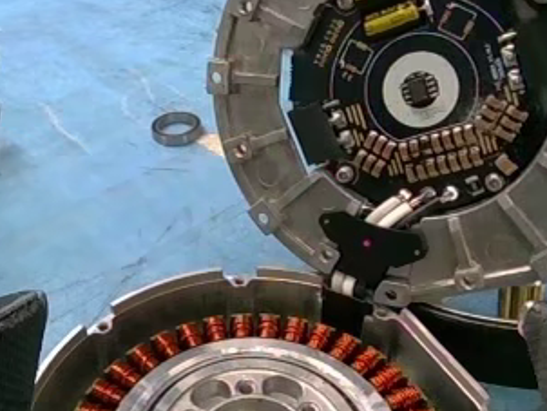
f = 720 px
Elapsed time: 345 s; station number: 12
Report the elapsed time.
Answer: The elapsed time is 345 s.
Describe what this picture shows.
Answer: An opened electric motor with copper windings and a round metal cover holding a circuit board sits on a blue surface, with a small metal ring nearby.
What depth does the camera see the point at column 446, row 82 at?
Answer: about 15 cm
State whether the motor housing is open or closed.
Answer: The motor housing is open.
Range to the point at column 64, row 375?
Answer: about 15 cm
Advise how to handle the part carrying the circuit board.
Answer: Hold by the metal rim; don't strain wires.
